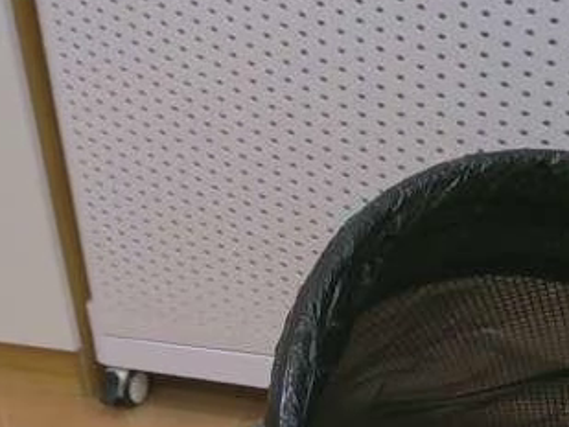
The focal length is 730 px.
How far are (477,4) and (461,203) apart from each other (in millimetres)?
409

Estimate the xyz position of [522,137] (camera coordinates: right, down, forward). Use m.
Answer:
(0.198, -0.062, 0.627)

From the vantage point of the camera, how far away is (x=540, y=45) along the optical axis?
0.597 metres

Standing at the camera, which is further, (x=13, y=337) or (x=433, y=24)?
(x=13, y=337)

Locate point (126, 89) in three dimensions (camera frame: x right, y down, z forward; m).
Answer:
(-0.159, -0.123, 0.730)

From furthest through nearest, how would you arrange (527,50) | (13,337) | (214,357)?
(13,337) > (214,357) > (527,50)

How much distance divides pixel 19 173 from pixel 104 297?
169mm

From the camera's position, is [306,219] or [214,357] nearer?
[306,219]

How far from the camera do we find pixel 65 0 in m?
0.719

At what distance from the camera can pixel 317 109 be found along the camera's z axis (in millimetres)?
673

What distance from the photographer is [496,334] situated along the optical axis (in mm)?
264

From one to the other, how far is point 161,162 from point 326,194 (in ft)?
0.578

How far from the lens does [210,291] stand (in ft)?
2.556

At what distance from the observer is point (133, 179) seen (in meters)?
0.763

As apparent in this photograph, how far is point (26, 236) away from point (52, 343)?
5.59 inches

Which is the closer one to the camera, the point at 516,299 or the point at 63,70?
the point at 516,299

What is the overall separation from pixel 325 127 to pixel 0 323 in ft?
1.630

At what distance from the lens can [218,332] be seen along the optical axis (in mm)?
794

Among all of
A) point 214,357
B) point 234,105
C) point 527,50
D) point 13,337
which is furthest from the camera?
point 13,337

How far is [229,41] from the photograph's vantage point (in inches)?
26.71

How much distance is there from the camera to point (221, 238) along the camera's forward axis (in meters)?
0.752

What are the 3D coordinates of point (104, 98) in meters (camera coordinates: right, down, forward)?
(-0.184, -0.116, 0.741)

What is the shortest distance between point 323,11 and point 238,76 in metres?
0.099
